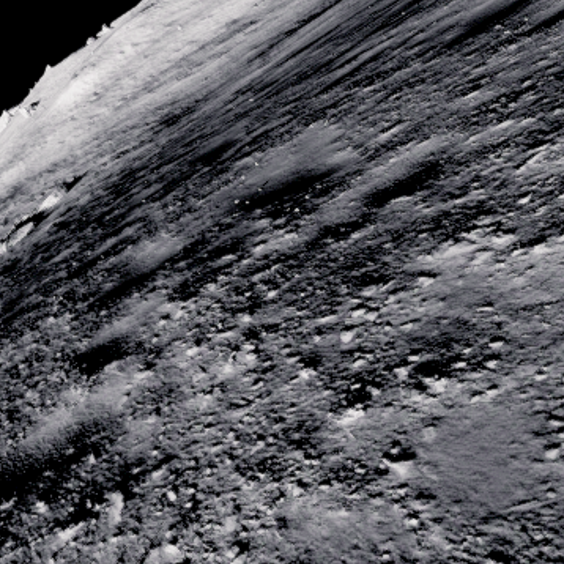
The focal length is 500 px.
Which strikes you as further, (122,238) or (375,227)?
(122,238)

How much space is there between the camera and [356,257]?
262 cm

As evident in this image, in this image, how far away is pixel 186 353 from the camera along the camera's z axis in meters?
2.79

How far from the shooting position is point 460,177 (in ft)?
8.84

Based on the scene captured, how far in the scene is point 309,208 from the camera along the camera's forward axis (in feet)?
11.5

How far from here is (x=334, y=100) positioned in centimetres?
575

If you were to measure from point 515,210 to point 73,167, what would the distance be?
3922 centimetres

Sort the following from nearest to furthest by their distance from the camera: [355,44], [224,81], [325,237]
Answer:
[325,237]
[355,44]
[224,81]

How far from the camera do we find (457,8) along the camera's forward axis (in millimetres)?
5869

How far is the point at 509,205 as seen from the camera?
227 cm

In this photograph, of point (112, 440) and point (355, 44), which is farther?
point (355, 44)

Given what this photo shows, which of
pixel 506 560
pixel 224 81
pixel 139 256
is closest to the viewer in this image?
pixel 506 560

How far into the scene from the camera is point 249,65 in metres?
25.9

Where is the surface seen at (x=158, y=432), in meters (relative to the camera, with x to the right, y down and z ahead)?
(-0.59, 0.69, 2.32)

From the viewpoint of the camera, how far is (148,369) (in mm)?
2897

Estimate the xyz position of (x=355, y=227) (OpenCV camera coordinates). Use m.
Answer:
(0.38, -0.31, 2.89)

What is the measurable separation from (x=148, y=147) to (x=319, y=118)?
17.4 metres

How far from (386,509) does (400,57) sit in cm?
517

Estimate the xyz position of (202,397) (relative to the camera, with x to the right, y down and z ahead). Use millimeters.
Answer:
(-385, 534, 2356)

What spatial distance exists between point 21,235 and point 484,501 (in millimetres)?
25599

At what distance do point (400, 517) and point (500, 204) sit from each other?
56.8 inches

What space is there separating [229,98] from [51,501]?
15.1 meters

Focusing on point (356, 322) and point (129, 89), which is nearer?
point (356, 322)
